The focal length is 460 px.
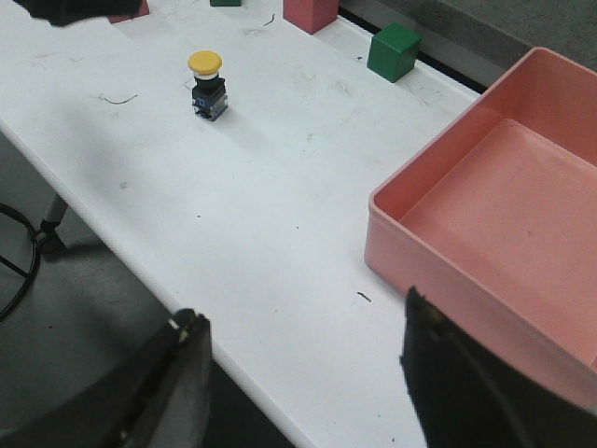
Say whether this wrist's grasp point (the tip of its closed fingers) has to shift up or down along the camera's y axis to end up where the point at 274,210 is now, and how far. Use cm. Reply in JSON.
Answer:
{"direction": "up", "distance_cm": 3.5}

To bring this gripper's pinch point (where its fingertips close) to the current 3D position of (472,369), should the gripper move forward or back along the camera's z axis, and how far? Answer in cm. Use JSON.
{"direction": "back", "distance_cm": 3.7}

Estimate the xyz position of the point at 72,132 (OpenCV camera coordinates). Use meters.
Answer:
(-0.268, -0.097, 0.555)

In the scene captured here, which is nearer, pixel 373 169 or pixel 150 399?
pixel 150 399

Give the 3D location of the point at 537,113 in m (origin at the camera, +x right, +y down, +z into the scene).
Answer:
(0.293, -0.121, 0.561)

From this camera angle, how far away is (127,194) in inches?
19.96

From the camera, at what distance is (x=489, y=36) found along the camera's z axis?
562 millimetres

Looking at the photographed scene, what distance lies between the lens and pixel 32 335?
1.189 m

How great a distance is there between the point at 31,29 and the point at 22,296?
0.837m

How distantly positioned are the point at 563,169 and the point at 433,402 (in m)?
0.545

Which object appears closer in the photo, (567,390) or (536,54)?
(567,390)

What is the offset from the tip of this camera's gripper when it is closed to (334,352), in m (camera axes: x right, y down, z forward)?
(0.032, 0.094, 0.301)

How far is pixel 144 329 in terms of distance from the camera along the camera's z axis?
120.7 centimetres

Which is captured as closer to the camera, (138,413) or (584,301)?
(138,413)

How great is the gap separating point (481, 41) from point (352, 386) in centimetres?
44.1

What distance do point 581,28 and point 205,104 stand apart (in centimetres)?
46.2

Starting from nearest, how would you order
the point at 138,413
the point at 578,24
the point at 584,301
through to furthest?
the point at 138,413
the point at 584,301
the point at 578,24

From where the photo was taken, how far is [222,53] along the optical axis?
654mm

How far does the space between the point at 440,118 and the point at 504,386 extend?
0.563 meters

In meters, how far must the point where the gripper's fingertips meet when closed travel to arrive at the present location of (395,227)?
0.278

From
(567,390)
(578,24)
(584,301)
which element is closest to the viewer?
(567,390)

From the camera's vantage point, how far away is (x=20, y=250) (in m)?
1.332

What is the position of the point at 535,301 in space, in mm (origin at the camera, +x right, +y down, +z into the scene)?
(233, 86, 450)

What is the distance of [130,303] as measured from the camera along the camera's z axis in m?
1.246

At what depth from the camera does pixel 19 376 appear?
112.8cm

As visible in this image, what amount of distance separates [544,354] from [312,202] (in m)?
0.264

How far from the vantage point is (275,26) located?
69.6 cm
